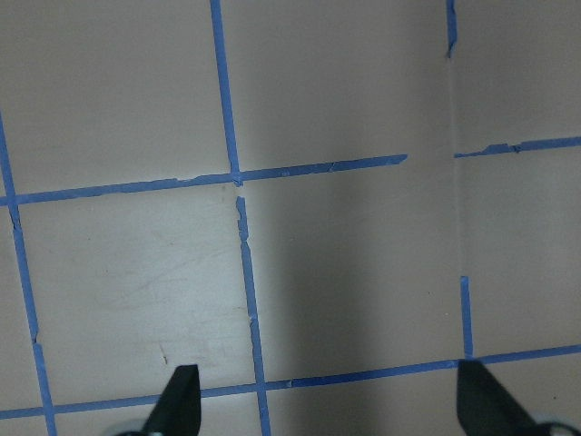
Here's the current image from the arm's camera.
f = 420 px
1. How far away from the viewer does point (12, 343) sit? A rough figure will do. Answer in a sentence.
In this image, the depth of point (12, 343) is roughly 463 mm.
2. Depth reading at point (49, 175)? A rough figure will do. Answer in a sentence.
Along the camera's viewing axis, point (49, 175) is 443 mm out.
3. Estimate depth: point (33, 186). A rough figure will do. Answer in a sentence.
Point (33, 186) sits 444 mm from the camera.
4. I'm wondering how far point (128, 350) is from point (49, 175). A rough figure will do. Answer in a sentence.
The distance of point (49, 175) from point (128, 350) is about 207 mm.
